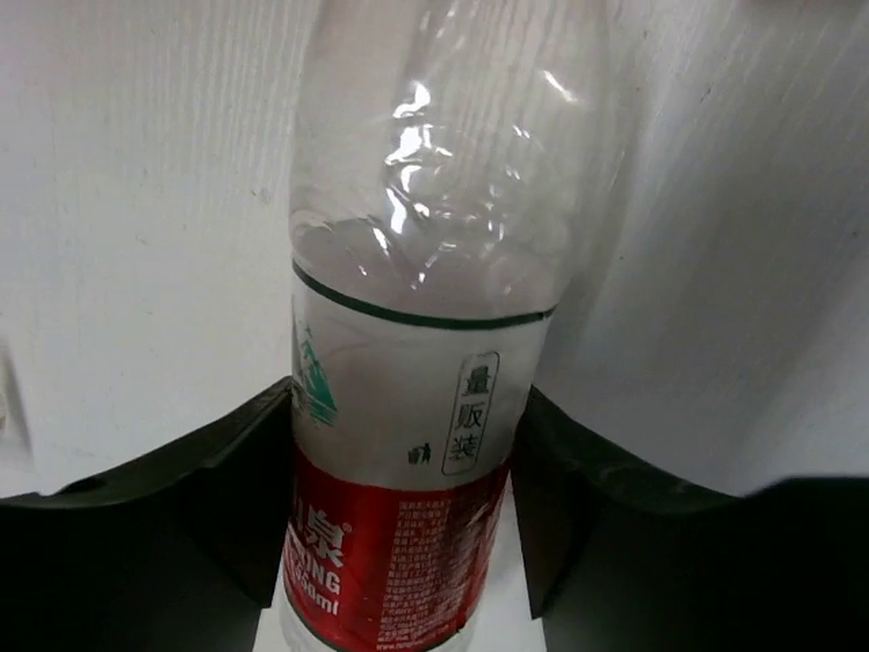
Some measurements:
Q: lateral delta fingertips to the red label
A: Left: 3 mm
